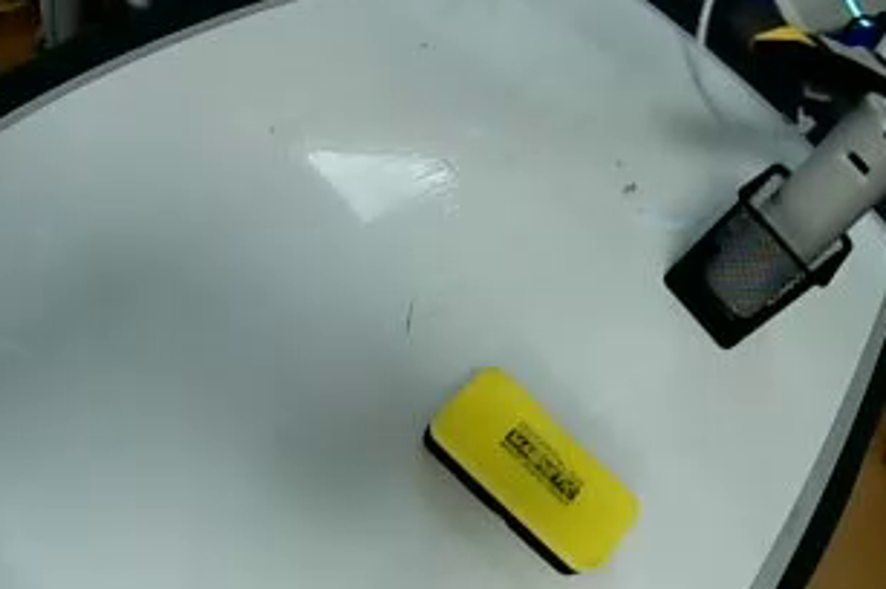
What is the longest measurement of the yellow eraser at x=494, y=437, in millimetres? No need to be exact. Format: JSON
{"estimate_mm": 109}

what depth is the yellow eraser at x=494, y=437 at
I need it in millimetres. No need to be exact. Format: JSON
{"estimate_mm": 296}

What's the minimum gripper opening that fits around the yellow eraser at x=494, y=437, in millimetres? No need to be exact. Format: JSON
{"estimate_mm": 53}

